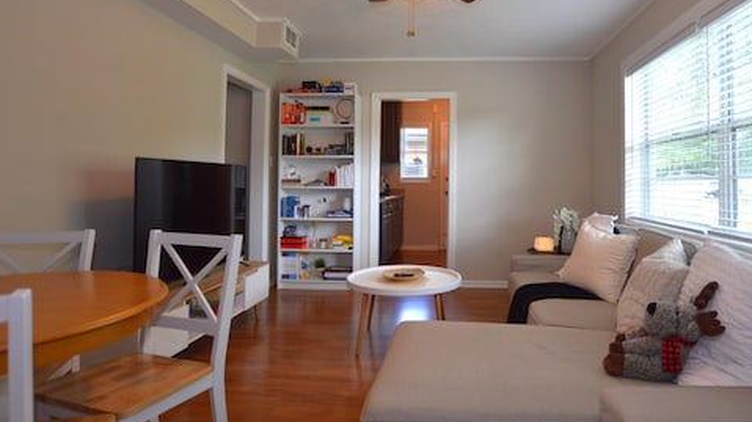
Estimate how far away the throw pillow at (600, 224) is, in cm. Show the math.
Edge pixels: (583, 219), (617, 225)
Real size ~ 24.7 cm
Size in pixels = sqrt((617 - 583)**2 + (225 - 219)**2) = 35 px
Focal length ~ 420 px
Distance from the camera = focal length * real size / size in pixels = 420 * 24.7 / 35 = 296.4 cm
